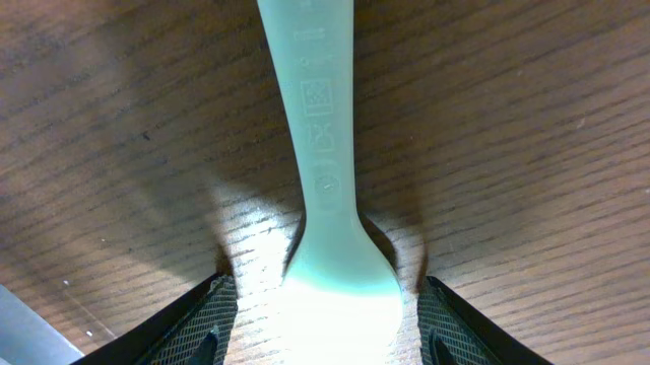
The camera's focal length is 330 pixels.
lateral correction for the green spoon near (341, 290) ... Right by 0.6 cm.
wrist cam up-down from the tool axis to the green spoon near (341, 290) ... Up by 0.6 cm.
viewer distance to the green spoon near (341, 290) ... 9.0 cm.
